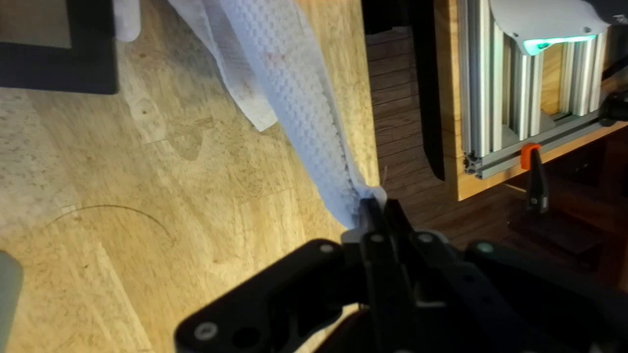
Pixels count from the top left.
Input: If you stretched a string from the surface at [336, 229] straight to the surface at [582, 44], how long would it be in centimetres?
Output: 46 cm
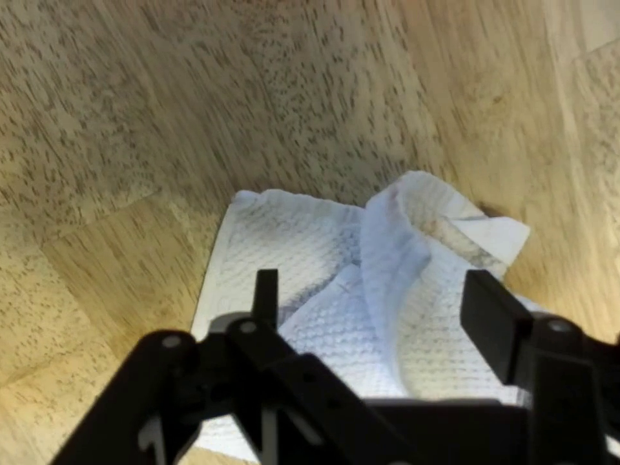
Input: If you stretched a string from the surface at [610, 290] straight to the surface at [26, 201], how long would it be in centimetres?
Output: 29 cm
